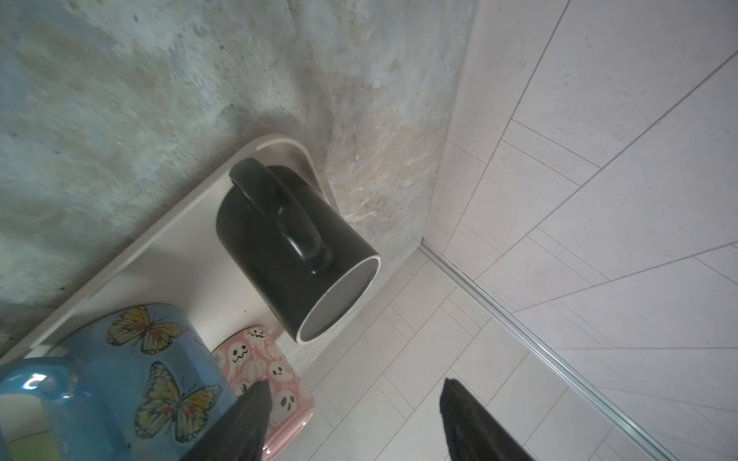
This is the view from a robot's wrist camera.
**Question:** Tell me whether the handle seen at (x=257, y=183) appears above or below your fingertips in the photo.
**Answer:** Above

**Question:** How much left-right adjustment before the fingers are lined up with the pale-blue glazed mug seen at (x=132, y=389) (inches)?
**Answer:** Left by 5.0 inches

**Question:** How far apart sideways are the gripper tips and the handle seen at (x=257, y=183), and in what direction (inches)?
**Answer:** Left by 1.8 inches

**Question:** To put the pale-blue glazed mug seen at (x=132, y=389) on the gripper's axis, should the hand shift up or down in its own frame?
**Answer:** Down

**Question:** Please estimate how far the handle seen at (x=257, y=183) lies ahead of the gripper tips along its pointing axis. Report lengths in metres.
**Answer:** 0.063 metres

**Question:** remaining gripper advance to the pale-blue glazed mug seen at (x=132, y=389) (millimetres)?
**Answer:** 37 millimetres

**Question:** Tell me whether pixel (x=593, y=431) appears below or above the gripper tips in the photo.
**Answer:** Below

